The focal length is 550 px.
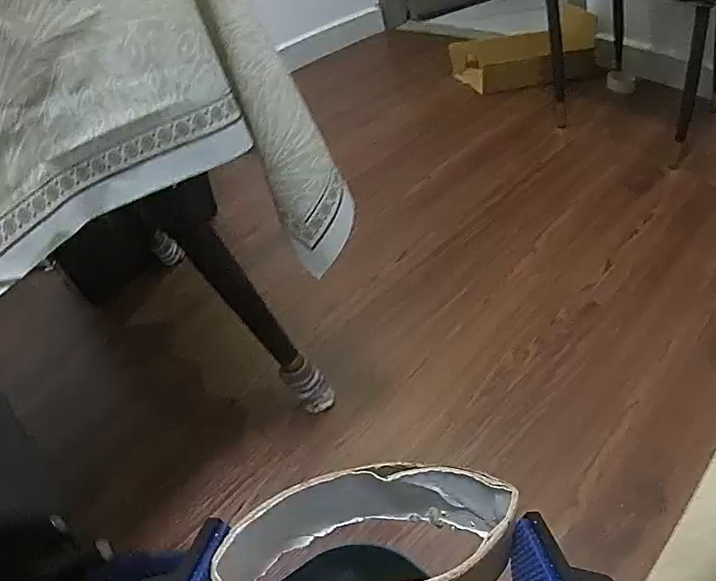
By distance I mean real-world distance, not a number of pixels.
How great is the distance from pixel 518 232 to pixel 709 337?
0.389m

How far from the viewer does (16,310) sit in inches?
45.84

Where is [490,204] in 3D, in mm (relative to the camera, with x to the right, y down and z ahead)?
(255, -171, 1047)

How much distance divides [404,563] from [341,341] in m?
0.553

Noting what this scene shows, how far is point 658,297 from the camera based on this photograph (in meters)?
0.794

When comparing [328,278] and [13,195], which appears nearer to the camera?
[13,195]

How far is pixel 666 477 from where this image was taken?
1.897 feet

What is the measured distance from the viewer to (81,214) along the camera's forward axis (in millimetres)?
389

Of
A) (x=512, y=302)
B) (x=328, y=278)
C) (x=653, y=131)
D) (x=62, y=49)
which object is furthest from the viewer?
(x=653, y=131)

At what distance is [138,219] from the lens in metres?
1.045

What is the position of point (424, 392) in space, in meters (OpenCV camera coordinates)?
(0.093, 0.141, 0.754)

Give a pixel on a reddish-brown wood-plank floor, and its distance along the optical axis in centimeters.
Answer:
(516, 276), 88.8 centimeters

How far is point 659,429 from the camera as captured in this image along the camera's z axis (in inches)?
24.72

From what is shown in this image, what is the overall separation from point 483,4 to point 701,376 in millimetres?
2104

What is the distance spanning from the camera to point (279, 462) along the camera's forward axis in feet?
2.345

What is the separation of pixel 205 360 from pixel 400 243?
40.3cm

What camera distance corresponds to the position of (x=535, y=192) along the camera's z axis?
105.4cm

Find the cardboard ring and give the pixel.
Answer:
(363, 550)

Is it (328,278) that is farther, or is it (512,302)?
(328,278)
